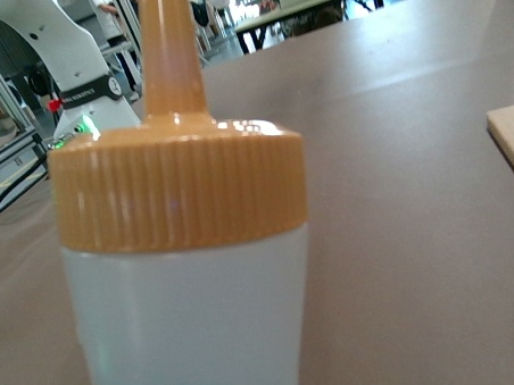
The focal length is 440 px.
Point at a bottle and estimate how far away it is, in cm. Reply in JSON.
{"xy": [182, 208], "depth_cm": 7.6}
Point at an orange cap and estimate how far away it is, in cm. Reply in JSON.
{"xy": [182, 181], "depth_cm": 7.5}
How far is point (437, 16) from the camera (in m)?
1.04
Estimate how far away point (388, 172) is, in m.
0.48
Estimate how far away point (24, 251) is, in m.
0.63
